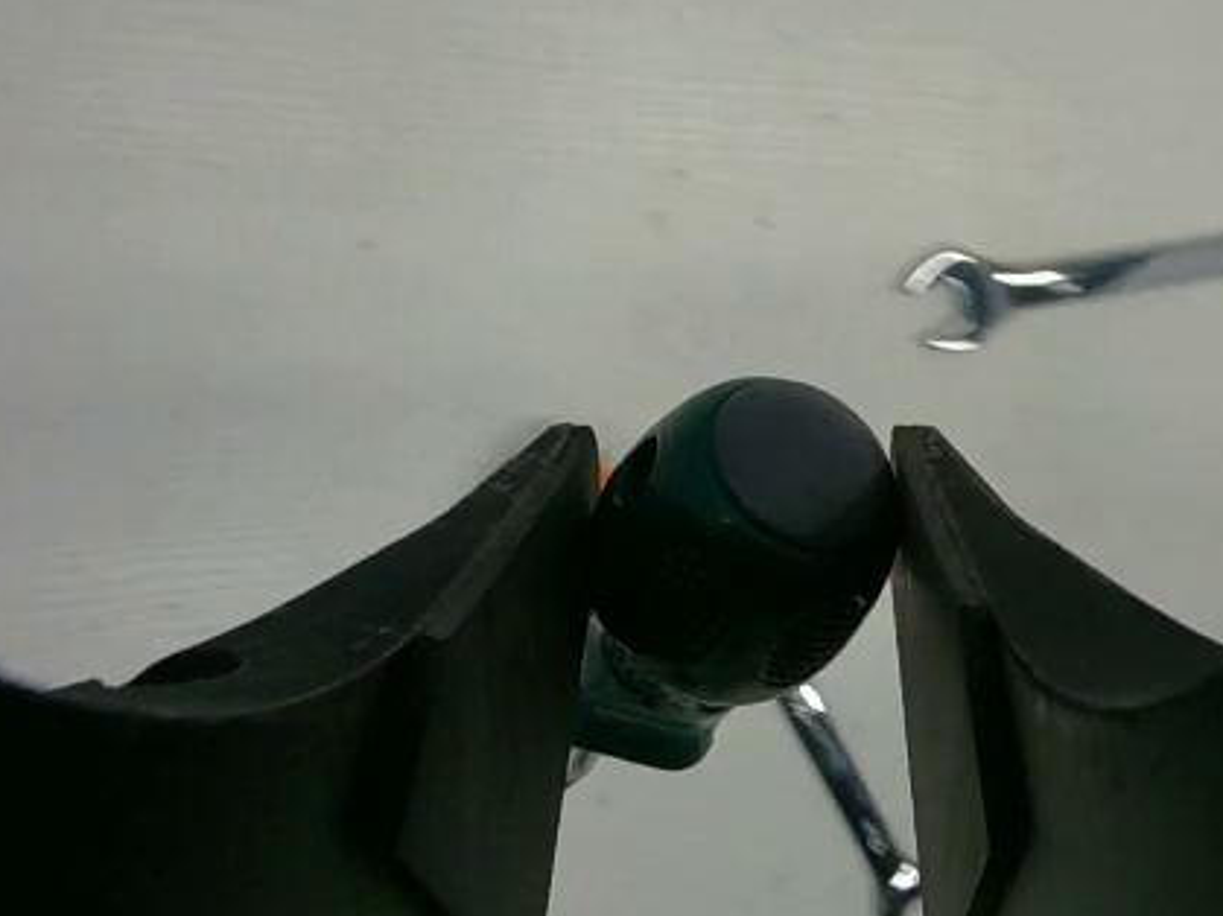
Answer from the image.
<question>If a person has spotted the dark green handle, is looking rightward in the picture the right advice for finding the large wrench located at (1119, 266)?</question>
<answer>Yes.</answer>
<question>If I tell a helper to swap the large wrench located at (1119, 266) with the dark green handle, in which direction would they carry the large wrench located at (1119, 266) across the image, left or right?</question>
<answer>Left.</answer>
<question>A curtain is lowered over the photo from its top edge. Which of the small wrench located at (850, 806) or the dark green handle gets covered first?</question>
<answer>The dark green handle.</answer>
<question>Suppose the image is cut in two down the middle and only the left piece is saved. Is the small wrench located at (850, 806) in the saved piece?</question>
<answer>No.</answer>
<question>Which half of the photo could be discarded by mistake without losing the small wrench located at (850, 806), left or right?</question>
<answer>Left.</answer>
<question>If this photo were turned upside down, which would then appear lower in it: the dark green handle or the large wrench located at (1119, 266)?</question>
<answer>The large wrench.</answer>
